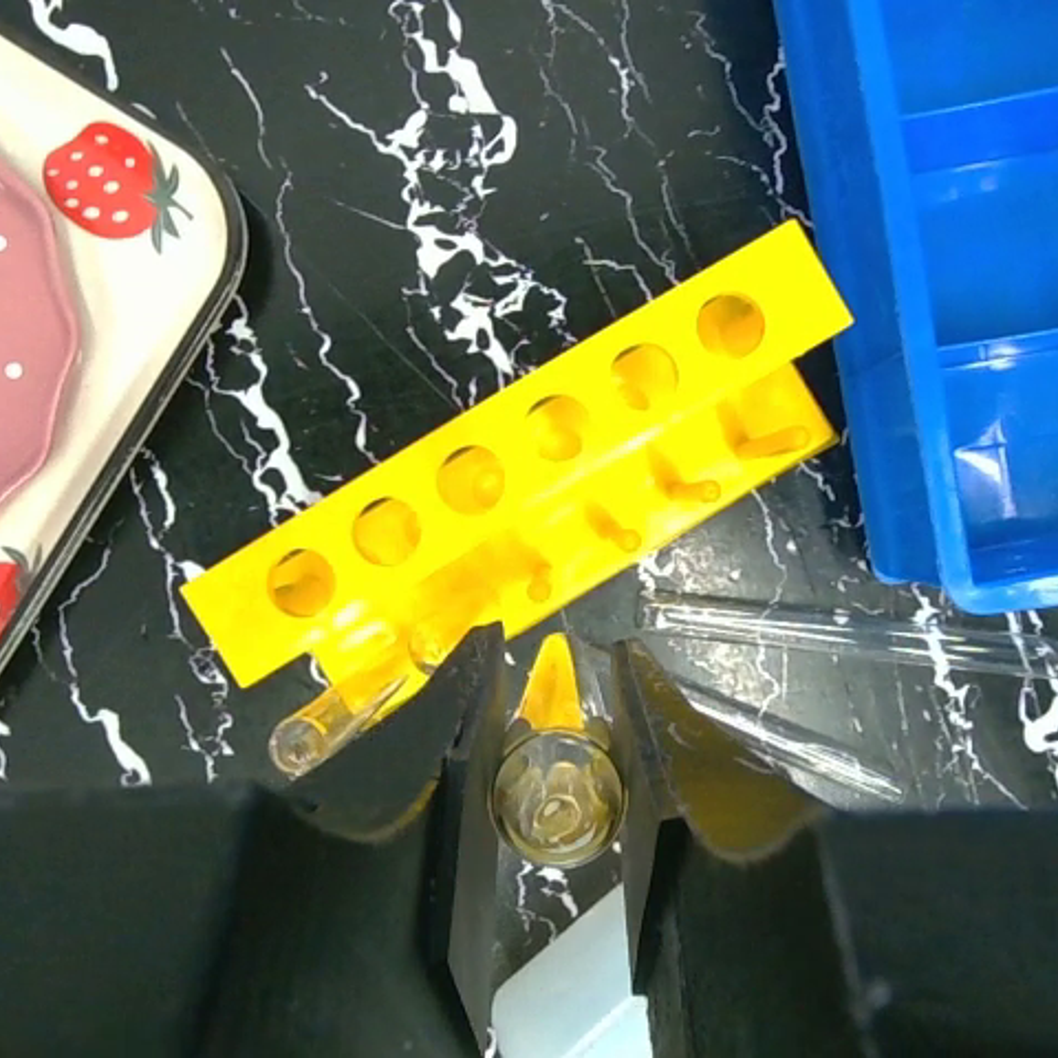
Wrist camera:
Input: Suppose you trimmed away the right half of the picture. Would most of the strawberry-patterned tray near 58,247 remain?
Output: Yes.
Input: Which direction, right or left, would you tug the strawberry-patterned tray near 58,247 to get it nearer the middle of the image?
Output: Right.
